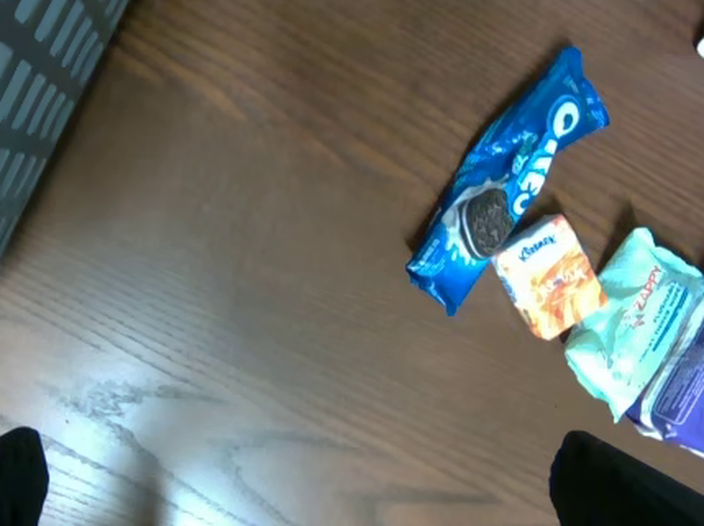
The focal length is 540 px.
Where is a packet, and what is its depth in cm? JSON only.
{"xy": [560, 112], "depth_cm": 34.2}
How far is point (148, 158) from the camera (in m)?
0.35
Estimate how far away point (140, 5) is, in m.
0.34
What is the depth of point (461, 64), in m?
0.37
